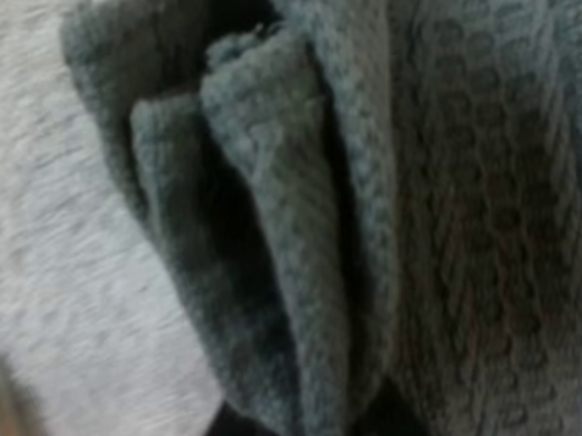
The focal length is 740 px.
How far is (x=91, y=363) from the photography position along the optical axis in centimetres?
14.8

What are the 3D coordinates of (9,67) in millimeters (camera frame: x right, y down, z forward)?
(-47, -25, 125)

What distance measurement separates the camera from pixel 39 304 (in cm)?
14.4

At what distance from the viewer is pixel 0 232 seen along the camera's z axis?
0.457ft

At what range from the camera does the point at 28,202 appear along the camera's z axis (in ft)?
0.443

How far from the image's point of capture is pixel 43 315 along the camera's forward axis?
5.72 inches

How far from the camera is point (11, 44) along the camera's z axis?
0.123m

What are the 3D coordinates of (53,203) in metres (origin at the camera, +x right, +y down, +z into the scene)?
(-0.043, -0.003, 0.134)

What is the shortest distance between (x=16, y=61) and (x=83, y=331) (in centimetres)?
5.3

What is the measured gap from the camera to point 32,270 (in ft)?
0.464

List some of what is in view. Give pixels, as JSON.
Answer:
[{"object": "towel", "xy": [459, 205]}]

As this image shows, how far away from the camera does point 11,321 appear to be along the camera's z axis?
0.484ft
